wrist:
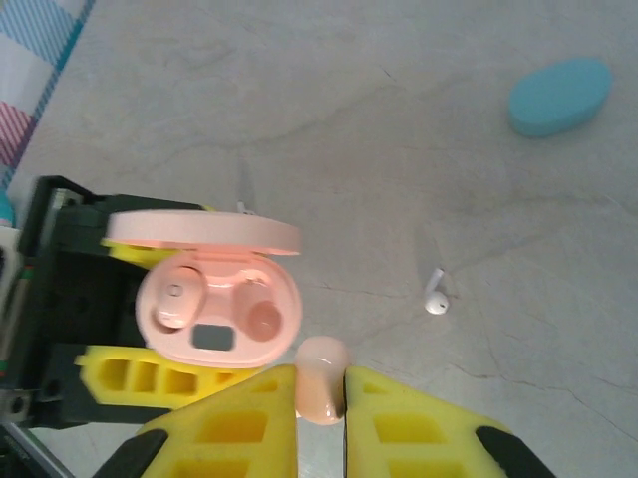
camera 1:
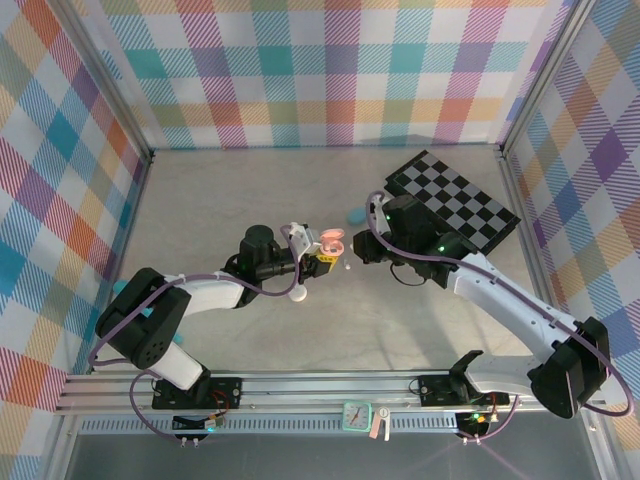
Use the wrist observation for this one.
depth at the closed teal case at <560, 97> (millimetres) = 253
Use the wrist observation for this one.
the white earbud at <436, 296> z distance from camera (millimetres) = 268
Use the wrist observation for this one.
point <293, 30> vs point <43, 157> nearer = point <293, 30>
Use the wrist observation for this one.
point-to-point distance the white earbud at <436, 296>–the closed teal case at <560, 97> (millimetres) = 154
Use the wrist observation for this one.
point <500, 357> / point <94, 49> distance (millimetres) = 643
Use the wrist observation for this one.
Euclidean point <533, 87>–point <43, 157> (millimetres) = 597
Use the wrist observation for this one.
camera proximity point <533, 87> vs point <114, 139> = point <533, 87>
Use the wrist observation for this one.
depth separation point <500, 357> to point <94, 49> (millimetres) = 311
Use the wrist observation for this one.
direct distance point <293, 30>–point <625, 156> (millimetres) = 315
